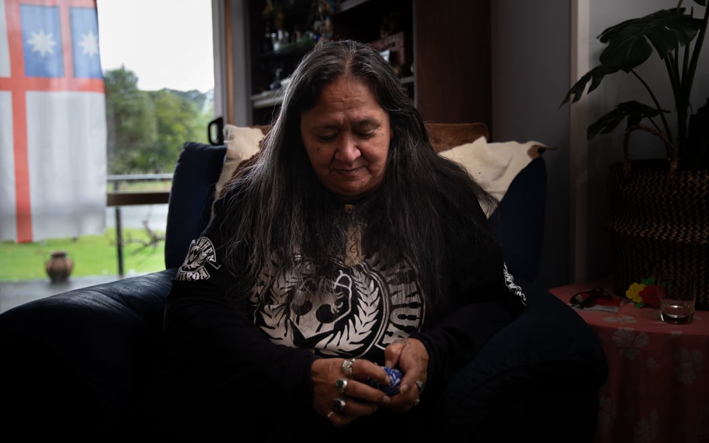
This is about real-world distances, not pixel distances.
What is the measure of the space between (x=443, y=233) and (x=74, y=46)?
225 centimetres

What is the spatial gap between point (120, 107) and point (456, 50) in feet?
6.20

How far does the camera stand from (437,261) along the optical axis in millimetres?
1123

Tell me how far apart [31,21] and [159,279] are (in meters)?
1.83

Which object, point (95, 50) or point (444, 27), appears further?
point (95, 50)

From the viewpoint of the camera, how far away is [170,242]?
1.65 metres

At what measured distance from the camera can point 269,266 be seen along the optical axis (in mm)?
1151

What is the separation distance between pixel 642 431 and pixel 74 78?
268 centimetres

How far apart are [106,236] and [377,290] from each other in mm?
2483

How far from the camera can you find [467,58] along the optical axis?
2172mm

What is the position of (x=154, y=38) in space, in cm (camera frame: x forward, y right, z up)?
(302, -110, 101)

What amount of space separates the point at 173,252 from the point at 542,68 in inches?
53.8

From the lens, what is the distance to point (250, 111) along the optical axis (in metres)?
3.30

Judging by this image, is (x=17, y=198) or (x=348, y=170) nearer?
(x=348, y=170)

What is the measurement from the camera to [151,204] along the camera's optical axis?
9.57 ft

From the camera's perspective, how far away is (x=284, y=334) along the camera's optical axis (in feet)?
3.63

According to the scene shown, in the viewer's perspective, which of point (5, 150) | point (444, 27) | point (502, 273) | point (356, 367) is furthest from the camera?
point (5, 150)

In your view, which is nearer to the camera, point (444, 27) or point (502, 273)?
point (502, 273)

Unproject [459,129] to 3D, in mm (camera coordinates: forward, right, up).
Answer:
(1685, 322, 281)

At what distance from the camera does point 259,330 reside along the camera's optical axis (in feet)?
3.72

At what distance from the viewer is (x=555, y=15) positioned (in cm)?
181

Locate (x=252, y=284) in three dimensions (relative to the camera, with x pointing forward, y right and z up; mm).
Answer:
(1152, -213, -133)

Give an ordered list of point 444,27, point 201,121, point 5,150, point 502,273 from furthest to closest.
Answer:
point 201,121 > point 5,150 > point 444,27 > point 502,273
